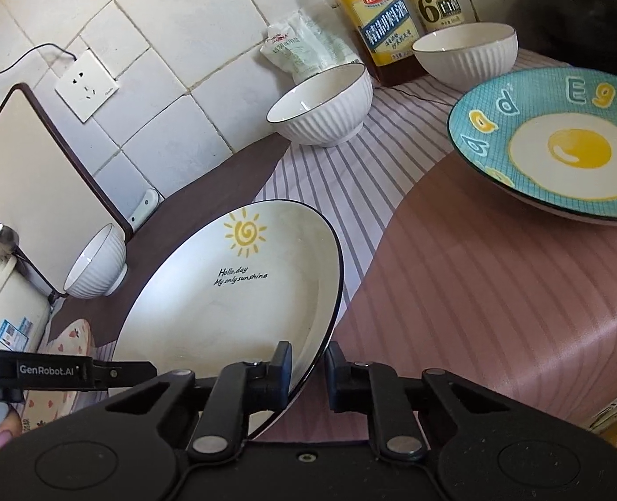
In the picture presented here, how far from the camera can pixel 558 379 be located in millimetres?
108

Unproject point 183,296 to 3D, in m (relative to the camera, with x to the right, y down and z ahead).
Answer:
(-0.106, 0.038, 0.260)

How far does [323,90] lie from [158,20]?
0.880ft

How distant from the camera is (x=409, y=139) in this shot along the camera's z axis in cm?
27.8

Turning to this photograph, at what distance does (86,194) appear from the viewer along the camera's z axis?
440 mm

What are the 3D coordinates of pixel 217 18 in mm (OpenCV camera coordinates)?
(-125, -327, 360)

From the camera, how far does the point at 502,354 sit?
12.3 centimetres

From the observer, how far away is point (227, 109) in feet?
1.483

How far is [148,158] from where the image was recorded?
48.1 cm

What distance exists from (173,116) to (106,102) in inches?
4.67

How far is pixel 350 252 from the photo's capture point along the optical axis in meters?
0.217

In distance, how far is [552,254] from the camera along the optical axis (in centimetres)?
13.9

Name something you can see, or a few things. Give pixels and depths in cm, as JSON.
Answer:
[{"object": "table", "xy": [485, 279], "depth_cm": 15.3}, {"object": "egg plate", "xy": [569, 147], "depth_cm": 16.7}, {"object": "bottles", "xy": [397, 10], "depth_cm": 31.8}]

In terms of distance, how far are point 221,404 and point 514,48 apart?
365 millimetres

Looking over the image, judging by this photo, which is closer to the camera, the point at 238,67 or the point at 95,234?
the point at 238,67

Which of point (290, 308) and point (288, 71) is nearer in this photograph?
point (290, 308)

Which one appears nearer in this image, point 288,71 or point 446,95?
point 446,95

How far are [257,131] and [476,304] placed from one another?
0.426 m
